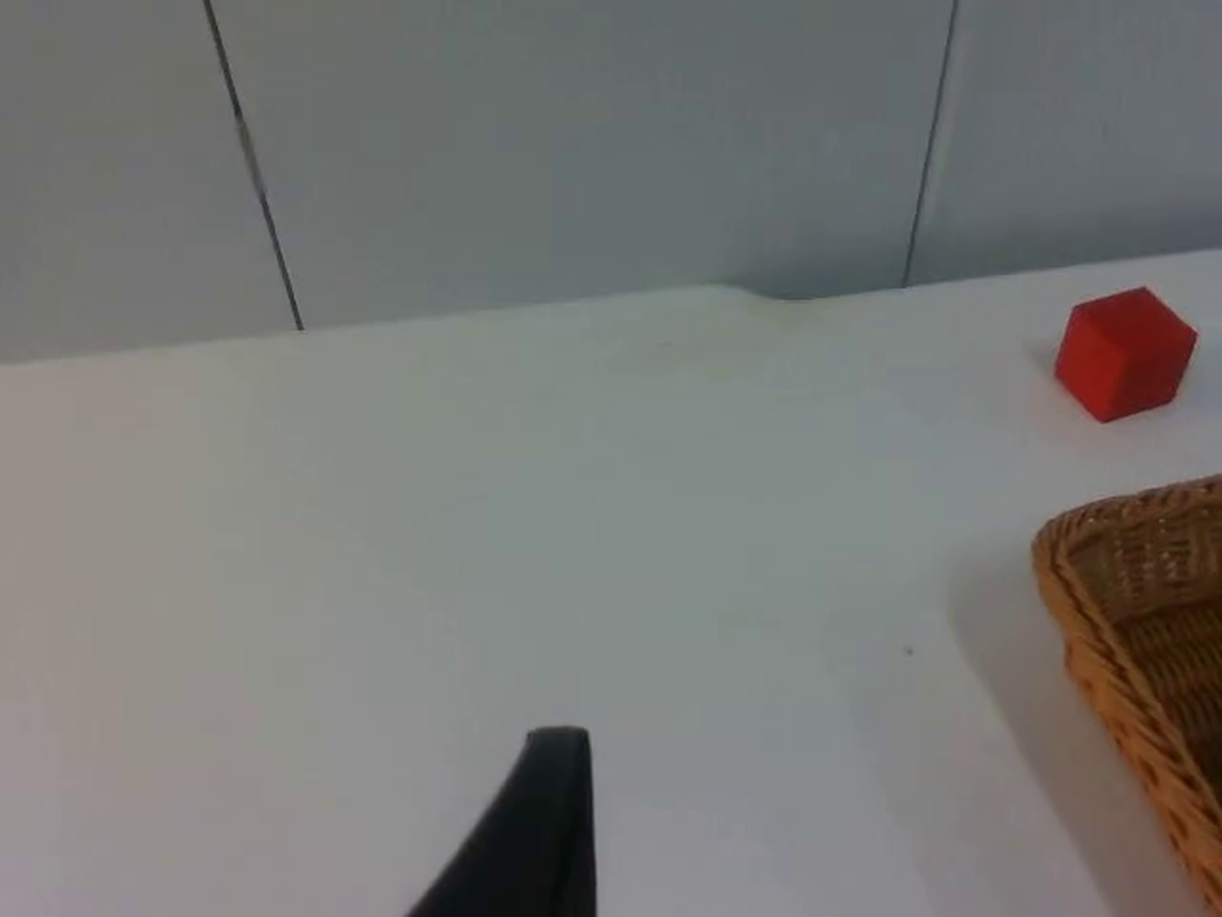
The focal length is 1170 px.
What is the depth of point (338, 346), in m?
0.732
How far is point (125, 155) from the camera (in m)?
0.644
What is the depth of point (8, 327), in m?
0.708
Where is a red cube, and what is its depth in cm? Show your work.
Location: (1123, 354)
Endpoints: (1076, 306), (1170, 400)
Apparent size = √((1170 - 1076)² + (400 - 306)²) = 133 px
True size ≈ 7.6 cm
Distance = focal length · true size / apparent size = 1170 · 7.6 / 133 = 66.9 cm
